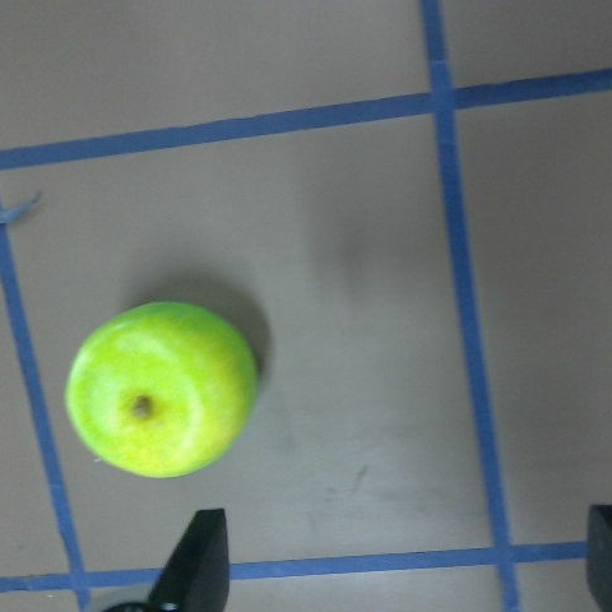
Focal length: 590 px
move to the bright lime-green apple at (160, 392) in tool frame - left 10 centimeters, up 1 centimeter and forward 10 centimeters
